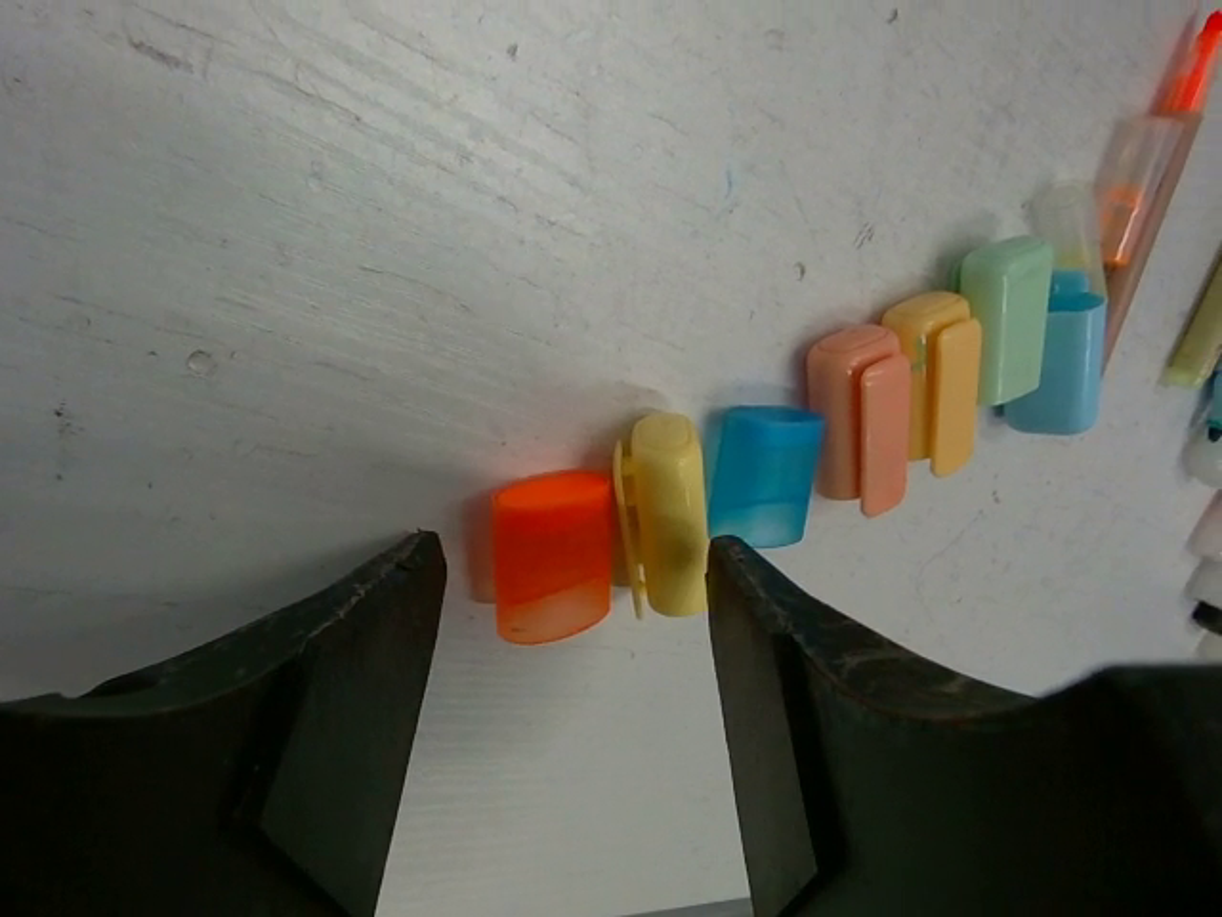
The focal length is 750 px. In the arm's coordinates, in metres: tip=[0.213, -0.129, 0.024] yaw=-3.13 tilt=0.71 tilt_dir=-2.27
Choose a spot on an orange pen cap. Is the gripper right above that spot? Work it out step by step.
Orange pen cap: pixel (860, 373)
Where the gripper would land: (567, 547)
Gap right in the image ≈ 0.072 m
Gap up in the image ≈ 0.027 m
Image right, in the arm's axes = (cos(yaw), sin(yaw)) = (cos(-3.13), sin(-3.13)) = (-1.000, -0.012)
Image up, in the arm's axes = (-sin(yaw), cos(yaw)) = (0.012, -1.000)
Move = gap right × image right + gap up × image up = 0.072 × (-1.000, -0.012) + 0.027 × (0.012, -1.000) = (-0.072, -0.028) m
Goal = tip + move = (0.213, -0.129) + (-0.072, -0.028) = (0.141, -0.157) m
Length of the move = √((-0.072)² + (-0.028)²) = 0.077 m
Lined up (within 0.02 m)? 0.077 ≥ 0.02, so no
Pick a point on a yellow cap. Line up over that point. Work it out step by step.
Yellow cap: pixel (659, 463)
Where the gripper would land: (567, 547)
Gap right in the image ≈ 0.018 m
Gap up in the image ≈ 0.016 m
Image right, in the arm's axes = (cos(yaw), sin(yaw)) = (cos(-3.13), sin(-3.13)) = (-1.000, -0.012)
Image up, in the arm's axes = (-sin(yaw), cos(yaw)) = (0.012, -1.000)
Move = gap right × image right + gap up × image up = 0.018 × (-1.000, -0.012) + 0.016 × (0.012, -1.000) = (-0.018, -0.016) m
Goal = tip + move = (0.213, -0.129) + (-0.018, -0.016) = (0.195, -0.145) m
Length of the move = √((-0.018)² + (-0.016)²) = 0.024 m
Lined up before the move (within 0.02 m)? 0.024 ≥ 0.02, so no
